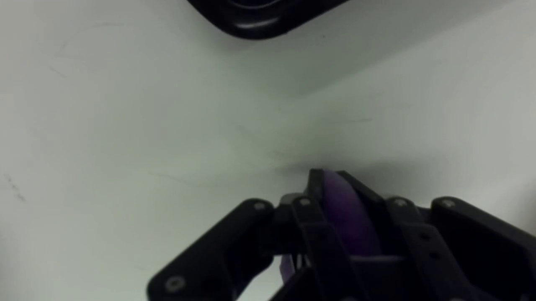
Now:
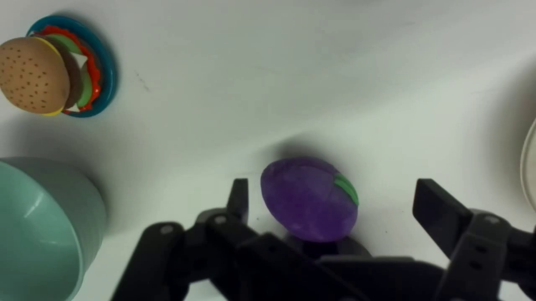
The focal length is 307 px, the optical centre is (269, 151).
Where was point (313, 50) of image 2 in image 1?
[230, 155]
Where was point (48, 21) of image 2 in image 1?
out of view
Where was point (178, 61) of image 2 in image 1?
[57, 166]
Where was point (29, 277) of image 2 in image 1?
out of view
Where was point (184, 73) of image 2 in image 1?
[66, 181]
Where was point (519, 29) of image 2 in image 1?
[521, 132]
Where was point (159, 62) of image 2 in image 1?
[33, 167]
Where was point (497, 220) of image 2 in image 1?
on the gripper
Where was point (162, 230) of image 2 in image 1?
on the gripper
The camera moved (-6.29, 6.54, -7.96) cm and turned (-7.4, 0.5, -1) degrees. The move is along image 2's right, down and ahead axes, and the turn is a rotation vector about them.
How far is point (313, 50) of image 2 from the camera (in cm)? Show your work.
In image 1: (230, 155)
Lens distortion: small
Corrected for the turn = (230, 155) rotated by (7.4, -0.5, 1) degrees = (227, 114)
Parallax in x = 227 - 313 = -86 px
Pixels from centre = 227 - 269 = -42 px
Depth = (focal length * move right - pixels from centre * move ahead) / parallax = (307 * (-6.29) - (-42) * (-7.96)) / (-86) = (-1931.03 - 334.32) / (-86) = -2265.35 / (-86) = 26.3 cm
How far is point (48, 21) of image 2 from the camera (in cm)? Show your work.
In image 1: out of view, so can't triangulate
Depth: about 28.6 cm
